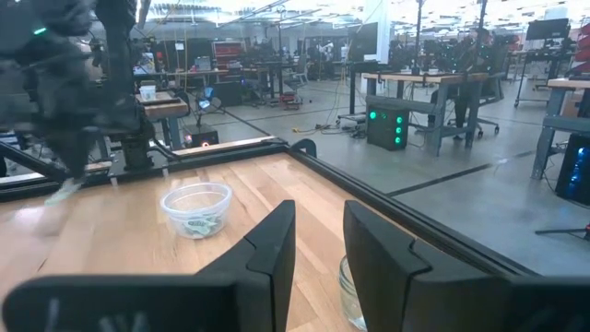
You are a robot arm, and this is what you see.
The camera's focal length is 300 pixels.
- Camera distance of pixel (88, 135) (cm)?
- It's roughly 43.4 cm from the lens.
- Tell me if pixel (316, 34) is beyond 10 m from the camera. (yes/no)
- no
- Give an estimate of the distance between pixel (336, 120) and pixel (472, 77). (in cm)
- About 207.1 cm.
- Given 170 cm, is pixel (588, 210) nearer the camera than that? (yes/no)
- no
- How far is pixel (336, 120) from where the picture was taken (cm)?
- Around 488.6 cm.
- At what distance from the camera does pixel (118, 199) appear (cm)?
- Around 58.8 cm.
